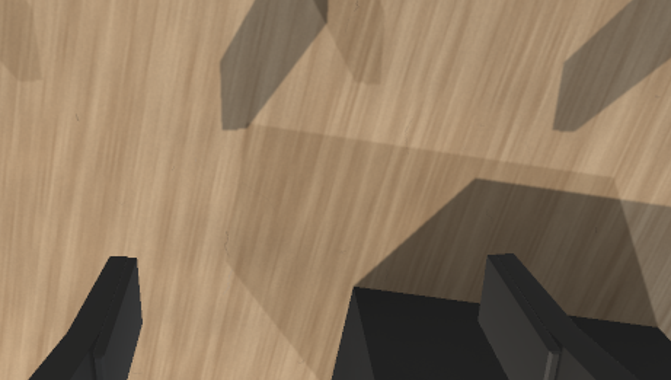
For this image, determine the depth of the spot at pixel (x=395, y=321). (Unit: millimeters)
The camera is 195 mm from the spot at pixel (x=395, y=321).
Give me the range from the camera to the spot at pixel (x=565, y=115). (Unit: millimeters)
It's about 194 mm away.
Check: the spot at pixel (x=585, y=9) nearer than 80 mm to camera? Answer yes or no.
No
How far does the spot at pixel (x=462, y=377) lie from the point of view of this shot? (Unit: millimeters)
I'd say 177 mm.
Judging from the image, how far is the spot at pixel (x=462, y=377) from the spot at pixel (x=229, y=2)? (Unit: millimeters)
Just about 111 mm.
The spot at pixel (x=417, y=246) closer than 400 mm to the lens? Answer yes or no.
Yes
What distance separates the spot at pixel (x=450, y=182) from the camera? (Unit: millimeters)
That's 198 mm.
